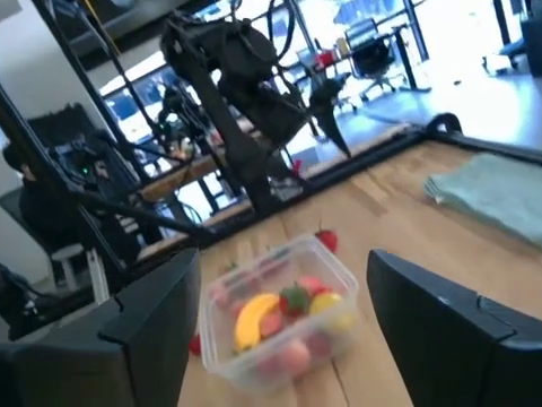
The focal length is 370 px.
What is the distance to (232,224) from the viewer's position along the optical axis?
0.800m

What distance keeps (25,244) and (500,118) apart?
406.7 centimetres

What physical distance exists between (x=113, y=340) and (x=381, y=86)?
4.514 meters

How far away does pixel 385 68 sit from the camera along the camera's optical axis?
4059 mm

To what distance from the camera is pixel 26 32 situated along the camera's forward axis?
3306 millimetres

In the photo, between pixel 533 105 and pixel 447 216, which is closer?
pixel 447 216

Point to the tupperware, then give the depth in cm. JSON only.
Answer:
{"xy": [278, 311], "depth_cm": 45.3}

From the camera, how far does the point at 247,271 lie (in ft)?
1.596

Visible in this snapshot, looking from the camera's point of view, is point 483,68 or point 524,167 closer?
point 524,167

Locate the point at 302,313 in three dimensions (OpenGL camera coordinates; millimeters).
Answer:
(36, -129, -432)

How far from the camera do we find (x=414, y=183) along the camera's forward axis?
2.139 feet

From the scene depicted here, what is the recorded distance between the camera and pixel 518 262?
39.1cm

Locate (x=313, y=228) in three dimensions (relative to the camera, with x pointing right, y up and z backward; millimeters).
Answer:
(76, -46, -665)

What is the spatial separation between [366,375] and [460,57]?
4.588m

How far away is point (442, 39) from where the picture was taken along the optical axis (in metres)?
4.016

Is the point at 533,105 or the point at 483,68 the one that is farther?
the point at 483,68

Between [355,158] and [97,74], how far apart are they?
342.6 centimetres

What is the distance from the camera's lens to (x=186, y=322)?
8.7 centimetres
